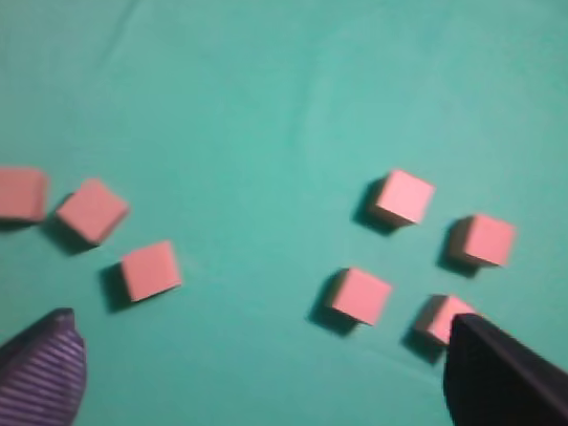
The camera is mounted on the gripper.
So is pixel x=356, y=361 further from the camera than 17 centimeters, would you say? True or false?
true
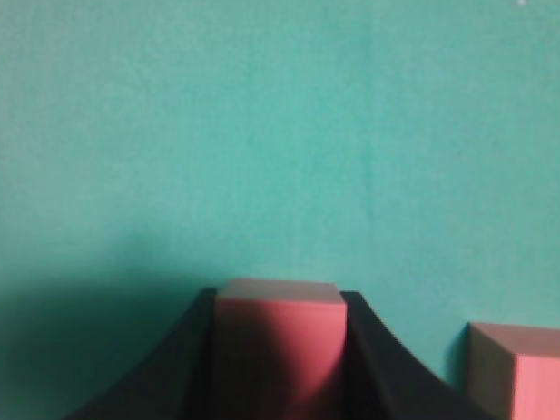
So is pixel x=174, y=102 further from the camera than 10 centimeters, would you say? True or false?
true
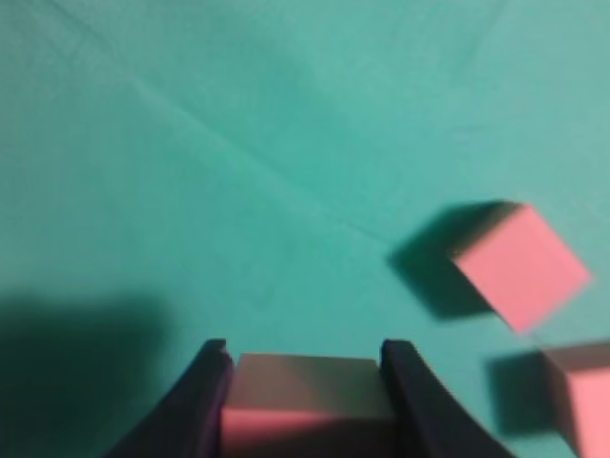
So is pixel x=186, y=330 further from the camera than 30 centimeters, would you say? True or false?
false
